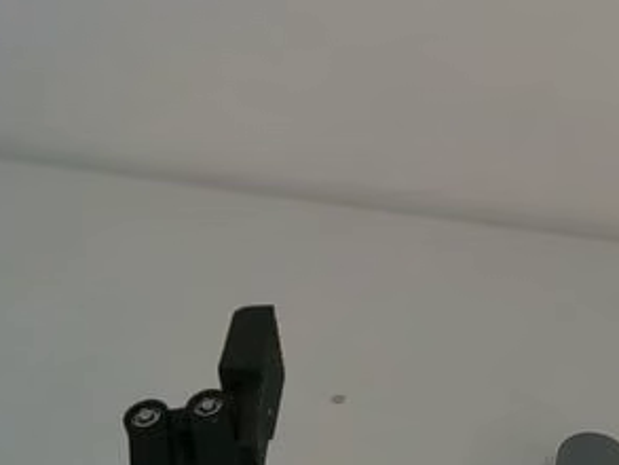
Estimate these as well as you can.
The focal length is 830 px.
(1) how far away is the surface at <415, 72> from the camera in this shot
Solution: 44.6 centimetres
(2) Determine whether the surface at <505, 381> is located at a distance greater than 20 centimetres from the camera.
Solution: Yes
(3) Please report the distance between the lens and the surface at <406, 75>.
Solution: 44.9 centimetres
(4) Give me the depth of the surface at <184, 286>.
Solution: 44.2 centimetres
